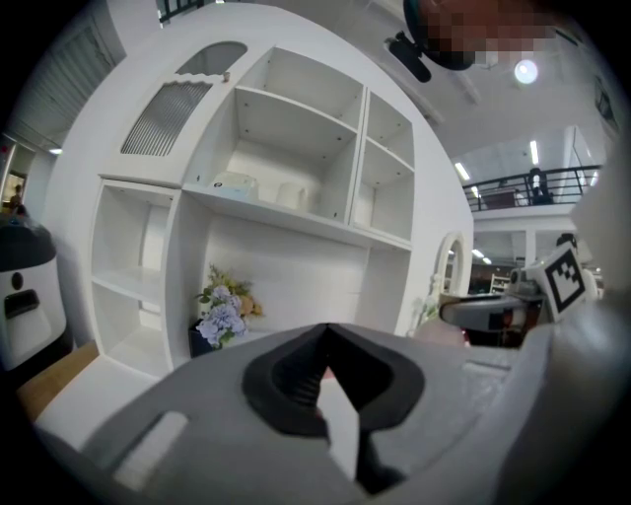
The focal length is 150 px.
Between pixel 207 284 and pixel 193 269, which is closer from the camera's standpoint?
pixel 193 269

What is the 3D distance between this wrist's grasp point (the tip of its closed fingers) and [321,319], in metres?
0.671

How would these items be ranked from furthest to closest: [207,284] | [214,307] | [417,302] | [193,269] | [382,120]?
1. [417,302]
2. [382,120]
3. [207,284]
4. [193,269]
5. [214,307]

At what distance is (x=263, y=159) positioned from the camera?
1.883 feet

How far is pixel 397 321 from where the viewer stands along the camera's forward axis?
54.8 cm

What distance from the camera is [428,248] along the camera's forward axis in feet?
3.329

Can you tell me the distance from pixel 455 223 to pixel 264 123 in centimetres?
184.4

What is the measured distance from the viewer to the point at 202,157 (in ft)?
1.028

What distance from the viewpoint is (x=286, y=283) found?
2.128ft

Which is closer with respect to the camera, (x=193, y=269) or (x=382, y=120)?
(x=193, y=269)

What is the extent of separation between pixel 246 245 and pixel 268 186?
0.264m

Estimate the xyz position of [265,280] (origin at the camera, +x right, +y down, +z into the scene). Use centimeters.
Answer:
(-22.5, 12.8, 61.6)

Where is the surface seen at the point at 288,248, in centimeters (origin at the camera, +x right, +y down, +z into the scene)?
(-13.0, -1.3, 64.7)

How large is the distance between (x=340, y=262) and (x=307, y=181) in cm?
42.3

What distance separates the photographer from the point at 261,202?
347 mm

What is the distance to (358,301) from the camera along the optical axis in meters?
0.782

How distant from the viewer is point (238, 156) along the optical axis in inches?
21.00

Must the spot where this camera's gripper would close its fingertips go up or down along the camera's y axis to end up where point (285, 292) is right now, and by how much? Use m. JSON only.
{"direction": "down", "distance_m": 0.134}

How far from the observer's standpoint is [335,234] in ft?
1.812

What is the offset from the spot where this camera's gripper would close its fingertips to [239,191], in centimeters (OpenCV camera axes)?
(-24.3, -23.0, 28.7)

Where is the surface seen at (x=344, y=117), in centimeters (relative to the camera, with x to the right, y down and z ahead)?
(12.5, -62.4, 55.5)

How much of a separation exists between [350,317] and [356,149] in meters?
0.786

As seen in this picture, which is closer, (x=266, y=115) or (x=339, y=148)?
(x=266, y=115)

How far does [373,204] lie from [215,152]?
761mm

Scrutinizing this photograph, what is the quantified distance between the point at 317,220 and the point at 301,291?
0.393 meters

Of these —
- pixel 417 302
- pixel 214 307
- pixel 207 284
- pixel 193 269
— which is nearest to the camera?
pixel 214 307

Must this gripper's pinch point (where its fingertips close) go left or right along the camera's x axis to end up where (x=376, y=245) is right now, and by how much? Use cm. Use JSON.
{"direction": "right", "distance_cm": 24.1}
